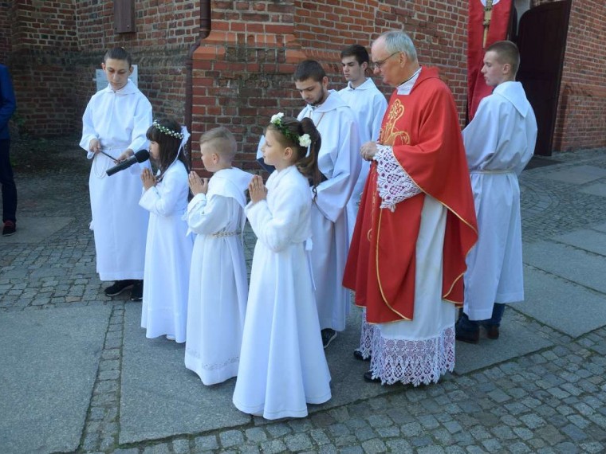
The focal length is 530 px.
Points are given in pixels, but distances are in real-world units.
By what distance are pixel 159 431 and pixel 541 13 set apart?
10.6m

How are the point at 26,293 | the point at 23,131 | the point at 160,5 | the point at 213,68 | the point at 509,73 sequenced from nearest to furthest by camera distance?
the point at 509,73, the point at 26,293, the point at 213,68, the point at 160,5, the point at 23,131

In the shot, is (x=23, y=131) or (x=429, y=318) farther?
(x=23, y=131)

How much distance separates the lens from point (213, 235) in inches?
119

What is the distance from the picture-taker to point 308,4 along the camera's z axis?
6.58m

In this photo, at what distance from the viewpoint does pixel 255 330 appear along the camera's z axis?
9.01ft

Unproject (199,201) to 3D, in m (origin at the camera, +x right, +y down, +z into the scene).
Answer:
(-0.58, -0.15, 2.96)

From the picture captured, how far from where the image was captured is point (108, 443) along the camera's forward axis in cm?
265

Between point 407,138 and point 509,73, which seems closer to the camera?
point 407,138

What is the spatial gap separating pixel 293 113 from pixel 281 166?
394 cm

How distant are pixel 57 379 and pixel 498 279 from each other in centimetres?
293

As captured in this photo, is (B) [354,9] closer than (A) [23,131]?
Yes

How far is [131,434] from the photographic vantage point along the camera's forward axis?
8.86 feet

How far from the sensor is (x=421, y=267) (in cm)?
296

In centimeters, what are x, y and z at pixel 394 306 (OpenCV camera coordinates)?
(52, 45, 298)

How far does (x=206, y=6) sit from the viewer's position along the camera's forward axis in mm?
6435

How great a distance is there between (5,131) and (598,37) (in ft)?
40.6

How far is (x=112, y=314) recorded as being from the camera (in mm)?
4093

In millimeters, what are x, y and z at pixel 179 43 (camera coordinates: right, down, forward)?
(-1662, -2482, 7132)

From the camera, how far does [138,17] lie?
811 centimetres

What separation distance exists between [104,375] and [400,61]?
256 cm

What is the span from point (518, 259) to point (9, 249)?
4.86 meters

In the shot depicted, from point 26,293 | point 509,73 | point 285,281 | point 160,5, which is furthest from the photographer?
point 160,5
